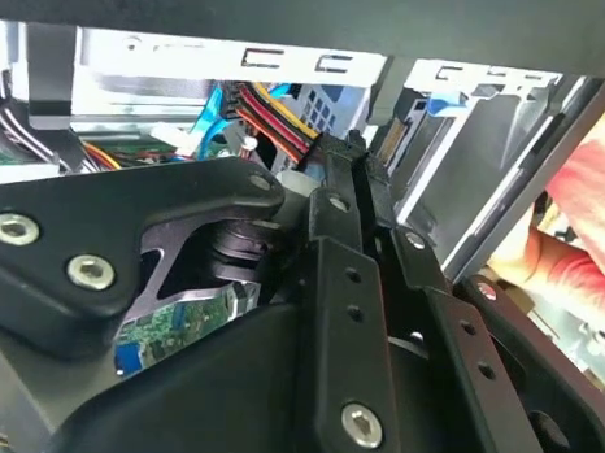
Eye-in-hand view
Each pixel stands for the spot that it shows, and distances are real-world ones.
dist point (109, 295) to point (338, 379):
1.3 inches
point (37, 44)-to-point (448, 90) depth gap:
2.7 inches
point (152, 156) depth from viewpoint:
12.9 inches
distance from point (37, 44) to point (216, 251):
2.2 inches
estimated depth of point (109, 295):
2.8 inches
